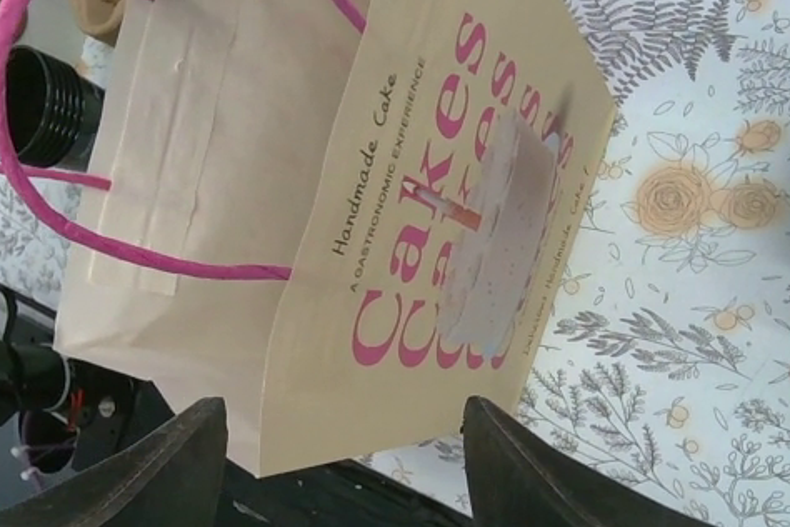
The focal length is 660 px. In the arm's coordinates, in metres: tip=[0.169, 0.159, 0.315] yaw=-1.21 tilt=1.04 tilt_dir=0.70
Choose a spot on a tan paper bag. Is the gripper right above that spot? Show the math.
Tan paper bag: at (412, 160)
Where the gripper would land: (582, 390)
Error right in the image ~ -0.015 m
Error up in the image ~ 0.083 m
Image right, in the arm's axes = (cos(yaw), sin(yaw)) = (cos(-1.21), sin(-1.21)) = (0.353, -0.936)
Image up, in the arm's axes = (-sin(yaw), cos(yaw)) = (0.936, 0.353)
Move = error right * image right + error up * image up = -0.015 * (0.353, -0.936) + 0.083 * (0.936, 0.353) = (0.072, 0.043) m
New position = tip + move = (0.169, 0.159) + (0.072, 0.043) = (0.241, 0.202) m
Length of the move = sqrt(0.072**2 + 0.043**2) = 0.084 m
Lined up (within 0.02 m)? 0.084 >= 0.02, so no
